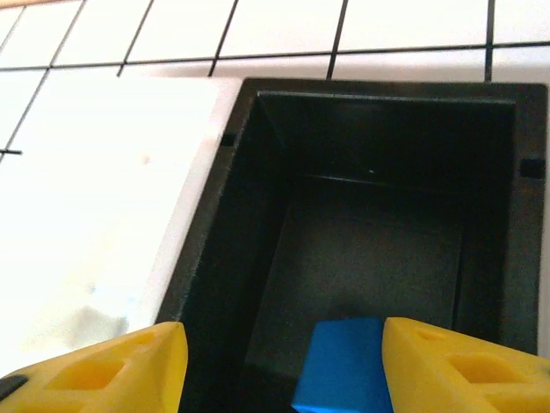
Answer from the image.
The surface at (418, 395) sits 7.0 cm from the camera.
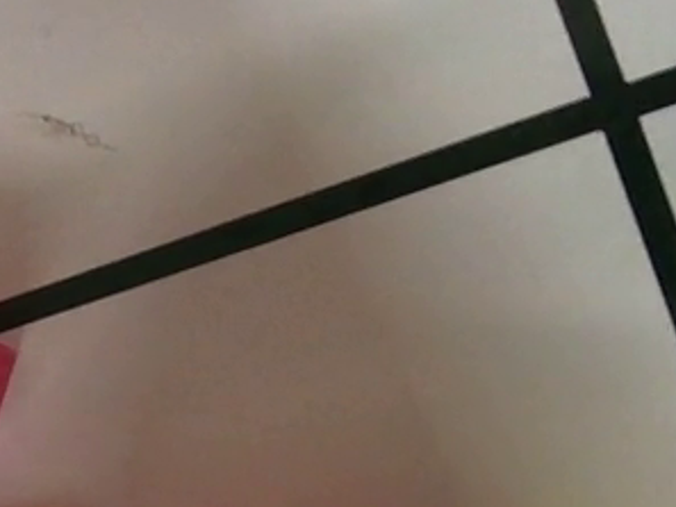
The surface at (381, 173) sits 10.4 cm from the camera.
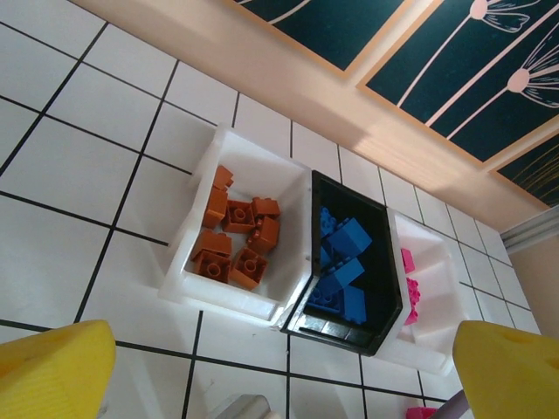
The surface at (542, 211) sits 78.2 cm from the camera.
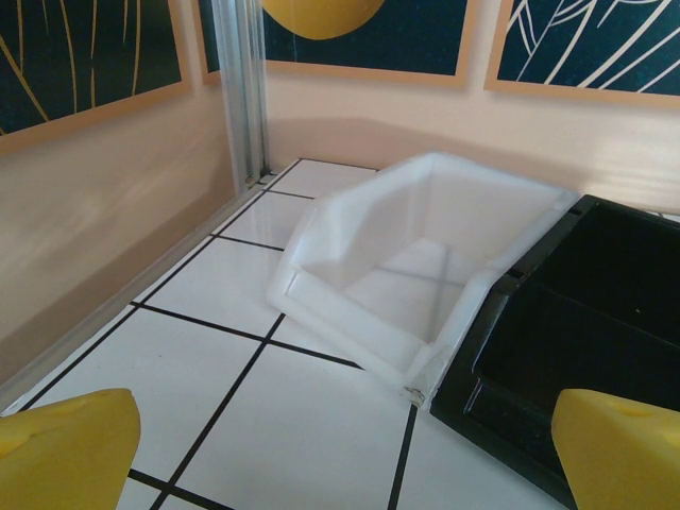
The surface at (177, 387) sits 23.9 cm from the camera.
